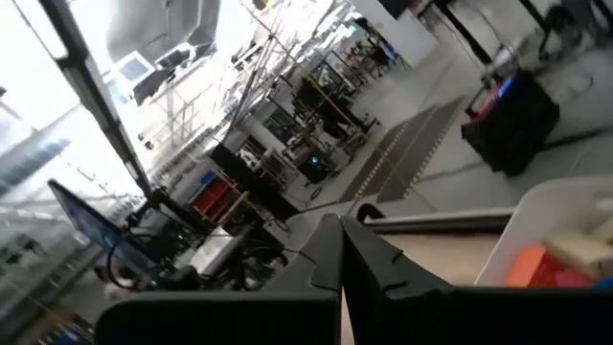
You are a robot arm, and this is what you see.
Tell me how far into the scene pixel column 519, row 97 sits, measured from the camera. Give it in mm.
1765 mm
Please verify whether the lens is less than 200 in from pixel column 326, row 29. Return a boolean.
true
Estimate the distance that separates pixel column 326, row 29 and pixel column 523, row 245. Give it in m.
4.463 m
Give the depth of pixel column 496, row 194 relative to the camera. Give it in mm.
1802 mm
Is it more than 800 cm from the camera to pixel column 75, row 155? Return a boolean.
false
